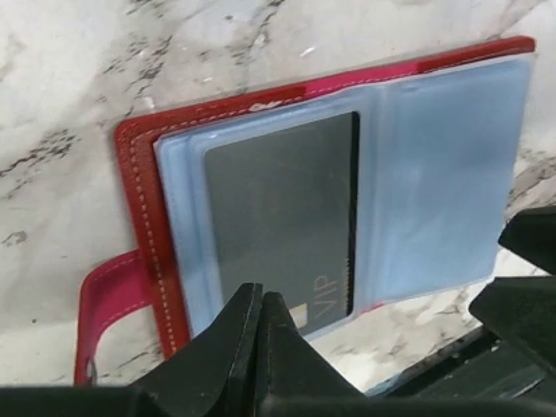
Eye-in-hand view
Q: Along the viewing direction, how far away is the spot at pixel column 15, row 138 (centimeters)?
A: 13.0 cm.
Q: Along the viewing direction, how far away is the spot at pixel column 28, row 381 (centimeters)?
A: 16.2 cm.
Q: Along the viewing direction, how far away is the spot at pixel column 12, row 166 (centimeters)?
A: 13.2 cm.
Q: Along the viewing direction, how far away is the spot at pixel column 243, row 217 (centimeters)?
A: 16.6 cm.
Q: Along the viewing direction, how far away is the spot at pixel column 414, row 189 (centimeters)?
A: 19.7 cm.
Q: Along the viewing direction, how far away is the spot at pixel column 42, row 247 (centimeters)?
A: 14.5 cm.
